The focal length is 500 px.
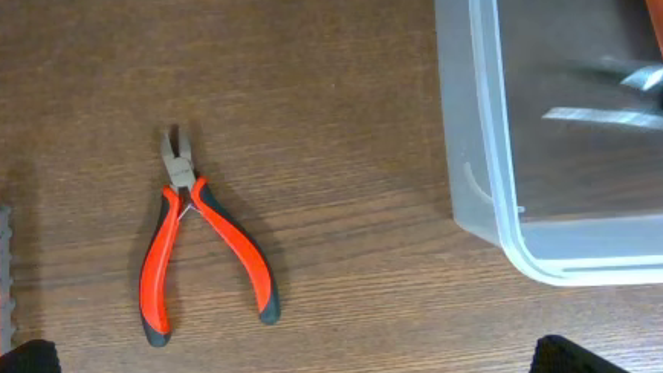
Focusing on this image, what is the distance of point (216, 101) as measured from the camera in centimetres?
26.2

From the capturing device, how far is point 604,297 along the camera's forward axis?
26.8 centimetres

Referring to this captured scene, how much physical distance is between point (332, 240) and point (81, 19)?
0.180m

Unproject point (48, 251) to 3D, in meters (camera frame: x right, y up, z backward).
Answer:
(-0.152, -0.035, -0.256)

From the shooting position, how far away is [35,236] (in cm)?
25.6

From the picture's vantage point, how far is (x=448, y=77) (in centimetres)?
25.8

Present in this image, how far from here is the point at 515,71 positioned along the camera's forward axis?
0.268m

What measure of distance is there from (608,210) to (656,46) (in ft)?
0.296

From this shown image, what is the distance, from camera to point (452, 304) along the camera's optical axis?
0.867 feet

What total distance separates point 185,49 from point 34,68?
0.083 metres

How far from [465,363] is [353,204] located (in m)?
0.102

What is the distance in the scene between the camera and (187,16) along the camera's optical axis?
26.2cm

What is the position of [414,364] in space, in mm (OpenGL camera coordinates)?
(43, -93, -263)

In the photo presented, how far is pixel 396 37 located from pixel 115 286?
7.87 inches

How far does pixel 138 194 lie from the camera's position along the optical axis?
10.18 inches

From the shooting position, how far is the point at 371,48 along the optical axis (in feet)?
0.872

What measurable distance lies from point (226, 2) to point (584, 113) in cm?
19.9

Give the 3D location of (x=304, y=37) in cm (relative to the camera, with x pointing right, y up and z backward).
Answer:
(-1.5, 7.9, -26.4)
